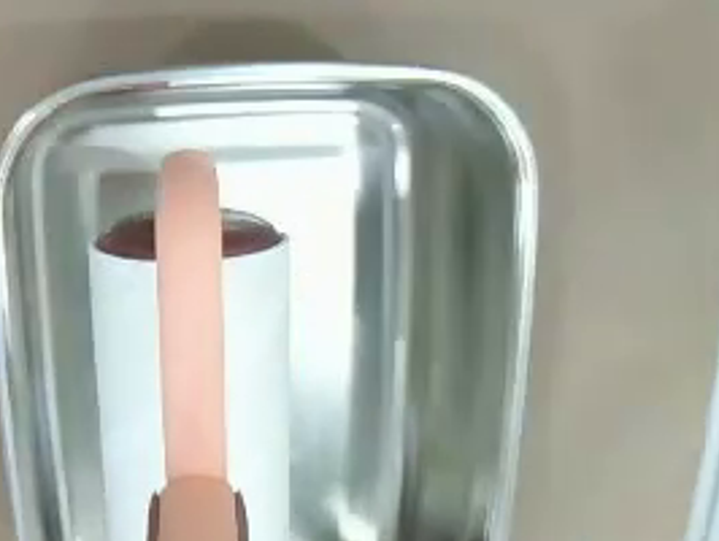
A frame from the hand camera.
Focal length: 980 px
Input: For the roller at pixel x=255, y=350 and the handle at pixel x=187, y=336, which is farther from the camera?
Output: That would be the roller.
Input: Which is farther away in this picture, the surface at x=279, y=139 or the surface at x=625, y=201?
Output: That's the surface at x=625, y=201.
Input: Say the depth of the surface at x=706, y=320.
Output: About 33.8 centimetres.
